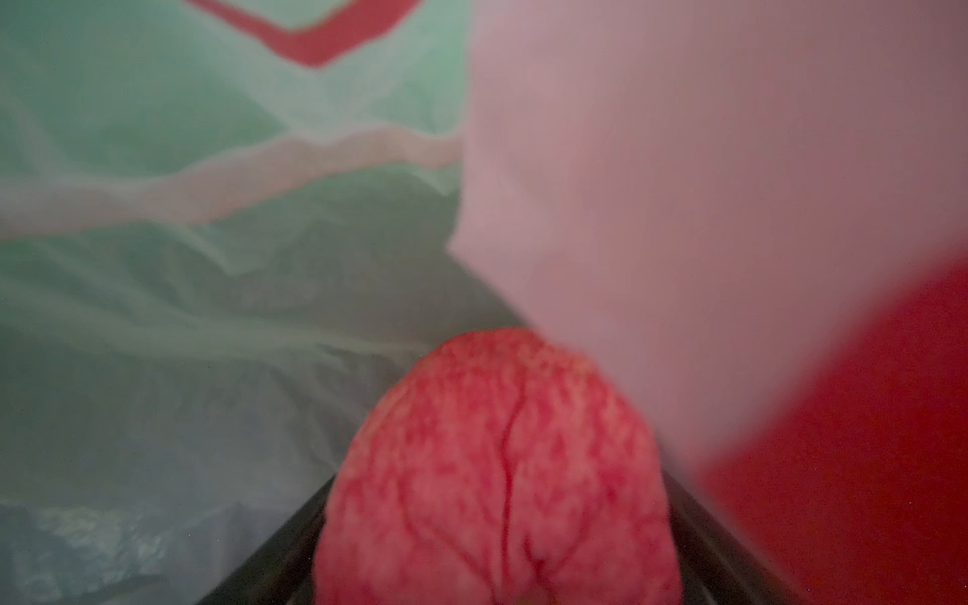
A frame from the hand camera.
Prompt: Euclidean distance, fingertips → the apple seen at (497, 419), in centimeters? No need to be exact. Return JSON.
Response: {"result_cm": 4}

